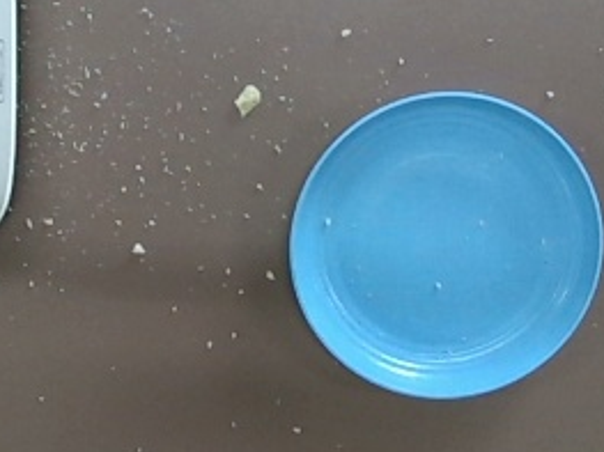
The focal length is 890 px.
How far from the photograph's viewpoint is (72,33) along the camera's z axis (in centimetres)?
56.4

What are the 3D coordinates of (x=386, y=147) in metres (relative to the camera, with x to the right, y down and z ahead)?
(0.053, -0.050, 0.567)

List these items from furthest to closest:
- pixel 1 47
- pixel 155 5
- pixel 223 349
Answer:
1. pixel 223 349
2. pixel 155 5
3. pixel 1 47

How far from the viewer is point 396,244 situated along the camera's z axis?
0.58m

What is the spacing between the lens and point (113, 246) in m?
0.59

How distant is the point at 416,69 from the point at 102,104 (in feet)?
0.67

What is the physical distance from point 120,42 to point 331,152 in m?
0.15

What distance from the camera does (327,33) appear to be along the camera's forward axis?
0.57 meters

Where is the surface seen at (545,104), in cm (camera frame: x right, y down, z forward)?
(15.6, -7.9, 57.5)

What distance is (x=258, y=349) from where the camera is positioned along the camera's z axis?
602mm

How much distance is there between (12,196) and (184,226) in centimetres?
11.5

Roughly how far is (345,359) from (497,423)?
0.12 m

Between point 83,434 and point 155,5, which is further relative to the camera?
point 83,434

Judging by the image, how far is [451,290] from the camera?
1.933 ft

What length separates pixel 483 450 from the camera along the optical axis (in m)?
0.61

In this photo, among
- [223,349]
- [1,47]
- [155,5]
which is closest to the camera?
[1,47]

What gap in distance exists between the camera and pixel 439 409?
0.61 metres

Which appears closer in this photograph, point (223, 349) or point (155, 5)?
point (155, 5)

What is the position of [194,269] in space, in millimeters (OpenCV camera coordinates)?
(-72, 29, 592)

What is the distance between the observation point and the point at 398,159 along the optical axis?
1.874 feet

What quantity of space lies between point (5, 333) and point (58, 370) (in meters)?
0.04

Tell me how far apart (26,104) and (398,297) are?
0.27 m
